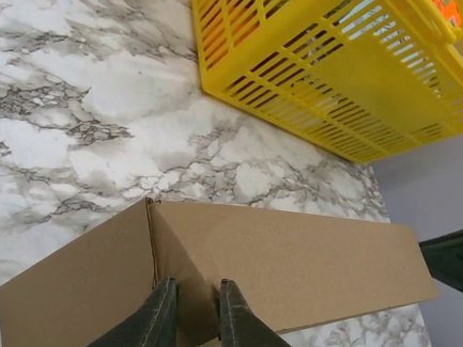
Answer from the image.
Compared with the box @ column 307, row 269, the yellow basket @ column 350, row 61 is, in distance from the camera, farther.
Increasing the gripper's distance from the box @ column 307, row 269 requires a lateral move to the left.
The sideways direction that takes the gripper away from the yellow basket @ column 350, row 61 is left.
